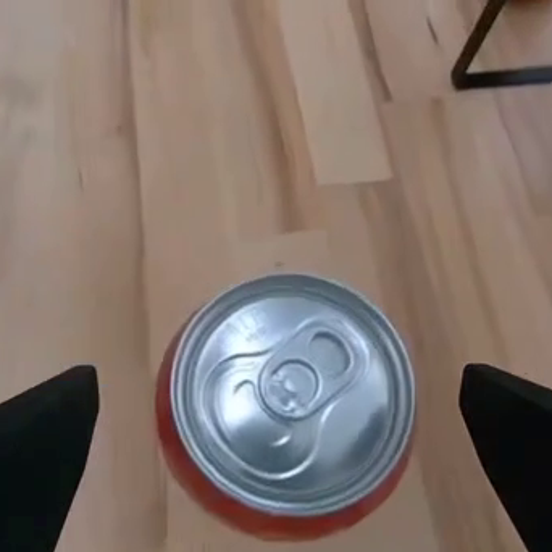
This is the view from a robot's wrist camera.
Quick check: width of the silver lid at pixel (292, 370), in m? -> Approximately 0.054m
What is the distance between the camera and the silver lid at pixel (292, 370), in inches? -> Approximately 4.6in
